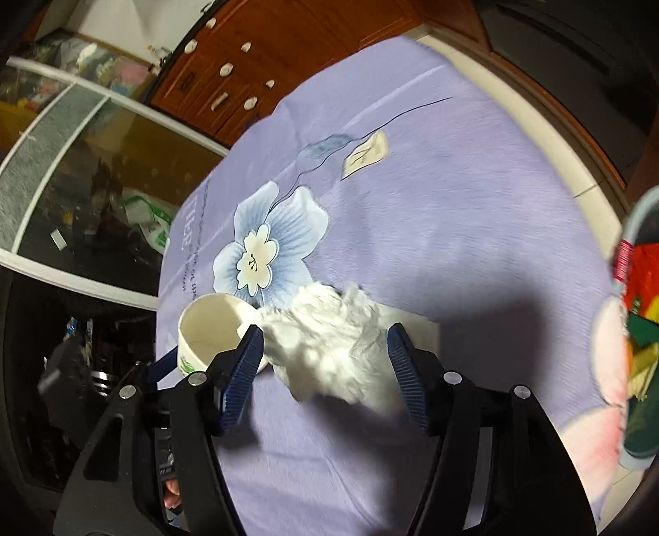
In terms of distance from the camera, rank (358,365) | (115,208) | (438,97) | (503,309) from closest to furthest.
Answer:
(503,309)
(358,365)
(438,97)
(115,208)

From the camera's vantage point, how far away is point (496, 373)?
9.3cm

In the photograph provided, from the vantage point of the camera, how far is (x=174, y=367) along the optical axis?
21.8cm

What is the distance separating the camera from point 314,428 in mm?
148

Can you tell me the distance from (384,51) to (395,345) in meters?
0.294

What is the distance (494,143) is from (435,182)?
1.92 inches

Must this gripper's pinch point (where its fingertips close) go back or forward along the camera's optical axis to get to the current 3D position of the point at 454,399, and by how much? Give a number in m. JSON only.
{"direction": "back", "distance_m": 0.066}

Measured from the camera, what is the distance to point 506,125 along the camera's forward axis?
0.371 feet

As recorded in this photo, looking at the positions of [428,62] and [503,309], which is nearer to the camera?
[503,309]

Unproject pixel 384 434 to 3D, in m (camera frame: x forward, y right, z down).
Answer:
(0.119, 0.033, 0.096)

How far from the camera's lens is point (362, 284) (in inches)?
6.12

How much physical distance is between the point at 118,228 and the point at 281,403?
1804mm

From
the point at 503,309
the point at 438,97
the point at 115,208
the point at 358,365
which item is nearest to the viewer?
the point at 503,309

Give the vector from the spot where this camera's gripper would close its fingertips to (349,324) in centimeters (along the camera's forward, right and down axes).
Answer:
(0.9, 1.2, -0.4)

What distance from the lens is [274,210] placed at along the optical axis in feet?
0.756

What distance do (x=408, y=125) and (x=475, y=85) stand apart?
0.070 metres

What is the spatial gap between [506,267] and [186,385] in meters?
0.146

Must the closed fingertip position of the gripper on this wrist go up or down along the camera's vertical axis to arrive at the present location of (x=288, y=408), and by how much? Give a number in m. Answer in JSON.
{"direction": "down", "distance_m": 0.070}

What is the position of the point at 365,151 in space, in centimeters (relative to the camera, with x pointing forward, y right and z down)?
(18.1, 3.0, -8.8)

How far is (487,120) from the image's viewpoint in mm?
122

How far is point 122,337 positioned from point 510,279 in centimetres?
254.2

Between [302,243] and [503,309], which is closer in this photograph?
[503,309]

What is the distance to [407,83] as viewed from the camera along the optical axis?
0.171 metres

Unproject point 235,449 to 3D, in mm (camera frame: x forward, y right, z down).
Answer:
(191, -90, 183)

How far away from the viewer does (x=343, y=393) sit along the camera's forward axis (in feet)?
0.426

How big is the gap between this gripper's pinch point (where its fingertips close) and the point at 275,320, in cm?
3.5

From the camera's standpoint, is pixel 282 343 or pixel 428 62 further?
pixel 428 62
